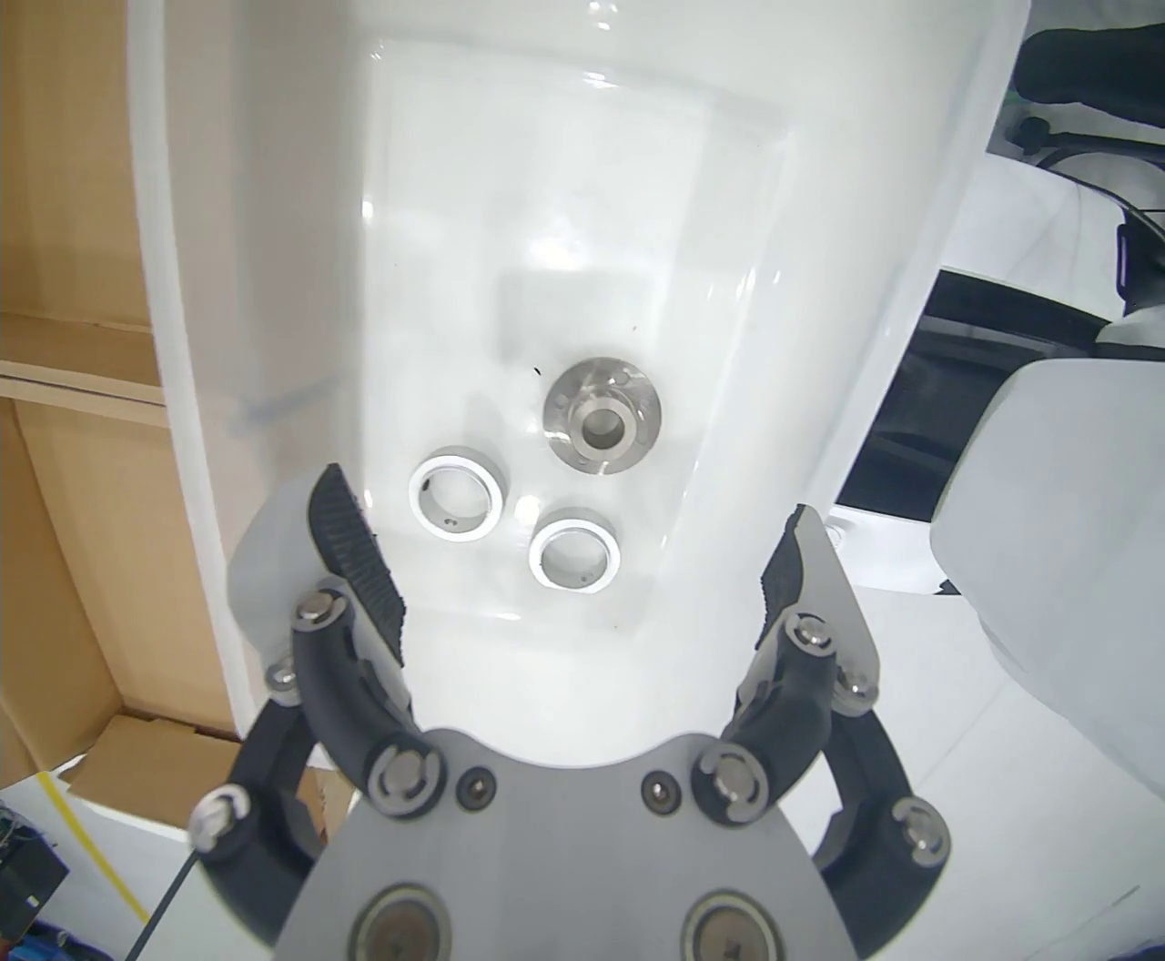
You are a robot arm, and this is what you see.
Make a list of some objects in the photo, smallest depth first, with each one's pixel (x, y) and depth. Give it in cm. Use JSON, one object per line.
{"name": "white ring", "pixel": [426, 510], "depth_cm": 23.2}
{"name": "white ring", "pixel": [592, 581], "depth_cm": 24.2}

